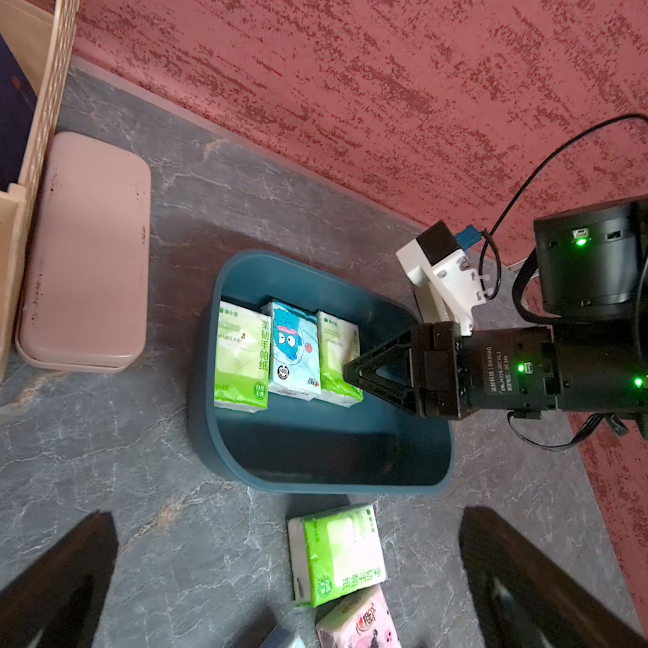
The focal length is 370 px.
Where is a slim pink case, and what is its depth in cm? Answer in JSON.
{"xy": [86, 289], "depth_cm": 23.4}
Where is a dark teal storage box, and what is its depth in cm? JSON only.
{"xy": [316, 446], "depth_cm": 32.3}
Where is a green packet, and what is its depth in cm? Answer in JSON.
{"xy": [334, 538], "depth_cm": 27.3}
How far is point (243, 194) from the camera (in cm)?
38.8
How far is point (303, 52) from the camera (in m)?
0.374
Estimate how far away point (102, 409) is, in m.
0.241
